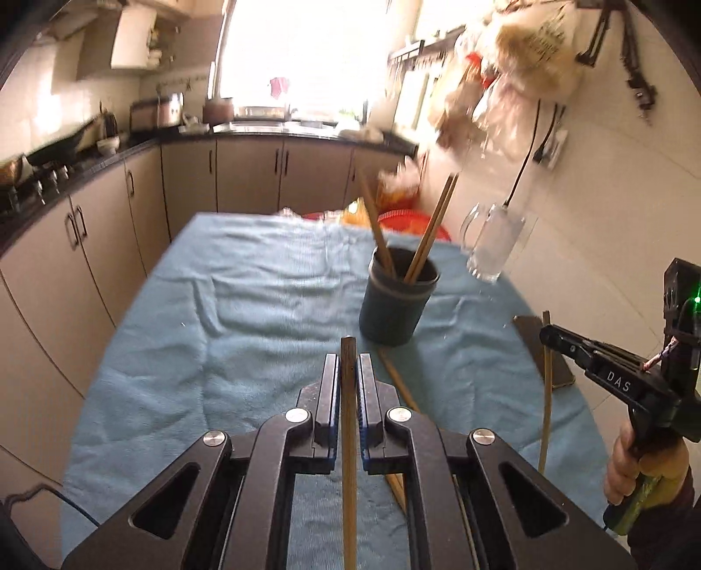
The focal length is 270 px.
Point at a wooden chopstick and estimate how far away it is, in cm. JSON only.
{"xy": [385, 258], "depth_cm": 31.2}
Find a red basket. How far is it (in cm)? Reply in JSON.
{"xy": [412, 222], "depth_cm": 99.1}
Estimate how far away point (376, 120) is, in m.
1.581
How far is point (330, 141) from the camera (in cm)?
124.5
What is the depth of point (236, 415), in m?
0.225
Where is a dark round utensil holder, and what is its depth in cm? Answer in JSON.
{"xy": [393, 303], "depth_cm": 29.4}
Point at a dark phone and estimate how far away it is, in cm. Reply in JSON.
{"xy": [529, 325], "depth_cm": 41.9}
